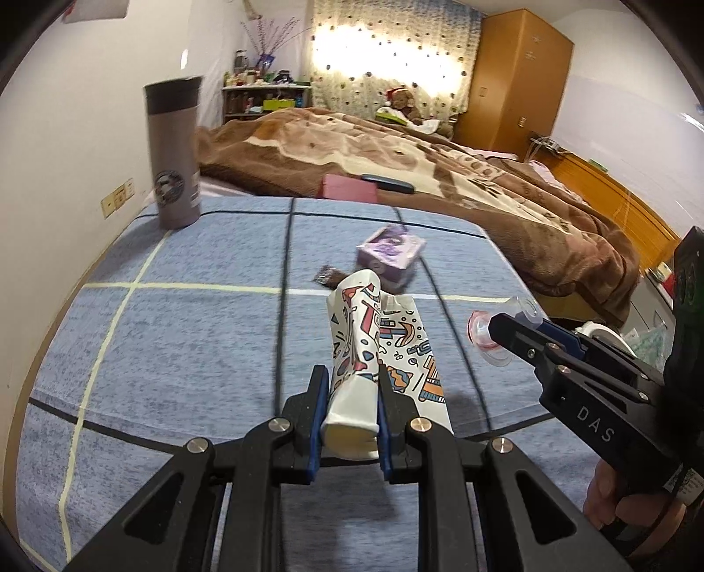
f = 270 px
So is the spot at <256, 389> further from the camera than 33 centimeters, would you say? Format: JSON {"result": false}
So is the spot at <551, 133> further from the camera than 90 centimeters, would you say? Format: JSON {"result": true}
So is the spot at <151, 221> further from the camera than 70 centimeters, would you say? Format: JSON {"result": false}
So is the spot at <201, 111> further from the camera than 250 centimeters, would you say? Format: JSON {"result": false}
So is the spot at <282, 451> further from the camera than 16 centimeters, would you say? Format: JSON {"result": false}
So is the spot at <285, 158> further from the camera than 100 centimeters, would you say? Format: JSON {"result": false}
